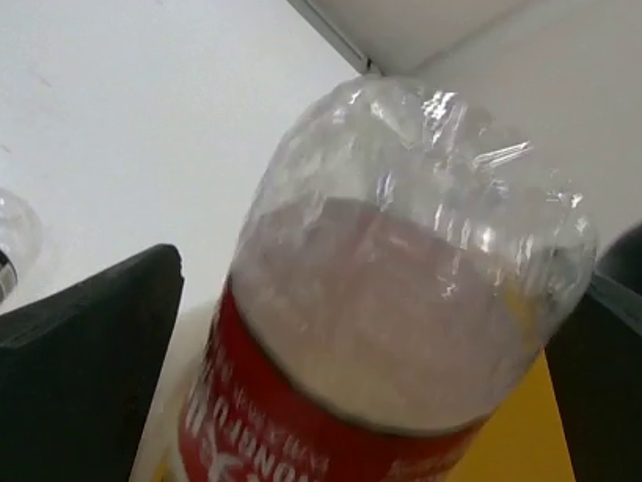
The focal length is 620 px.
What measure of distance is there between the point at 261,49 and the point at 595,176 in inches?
14.18

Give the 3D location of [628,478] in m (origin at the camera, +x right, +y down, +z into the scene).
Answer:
(0.048, 0.037, 0.094)

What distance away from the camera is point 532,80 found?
2.220ft

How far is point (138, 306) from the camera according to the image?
131 mm

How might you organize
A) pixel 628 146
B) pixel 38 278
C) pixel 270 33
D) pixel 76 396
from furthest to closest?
pixel 270 33, pixel 628 146, pixel 38 278, pixel 76 396

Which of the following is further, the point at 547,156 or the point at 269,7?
the point at 269,7

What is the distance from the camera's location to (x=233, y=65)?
1.976 ft

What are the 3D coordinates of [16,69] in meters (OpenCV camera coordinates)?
(-0.210, -0.119, 0.435)

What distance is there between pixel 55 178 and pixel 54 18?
13.2 centimetres

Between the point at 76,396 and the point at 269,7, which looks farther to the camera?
the point at 269,7

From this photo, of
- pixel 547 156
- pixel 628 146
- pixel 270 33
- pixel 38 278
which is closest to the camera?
pixel 38 278

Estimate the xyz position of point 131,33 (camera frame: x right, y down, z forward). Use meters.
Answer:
(-0.160, -0.175, 0.519)

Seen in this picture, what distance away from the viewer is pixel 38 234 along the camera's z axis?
368 millimetres

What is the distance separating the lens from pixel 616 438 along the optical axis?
0.099m

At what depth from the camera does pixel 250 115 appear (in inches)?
23.52

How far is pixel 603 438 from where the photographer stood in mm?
105

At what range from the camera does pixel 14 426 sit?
0.090 metres

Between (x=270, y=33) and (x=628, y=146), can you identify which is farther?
(x=270, y=33)

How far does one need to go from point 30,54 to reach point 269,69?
0.827 feet

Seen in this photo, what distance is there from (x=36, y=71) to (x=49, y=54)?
0.066 feet

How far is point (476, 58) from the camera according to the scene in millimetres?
792

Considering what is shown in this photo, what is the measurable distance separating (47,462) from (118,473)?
0.028m

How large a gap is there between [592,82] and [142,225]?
458 mm
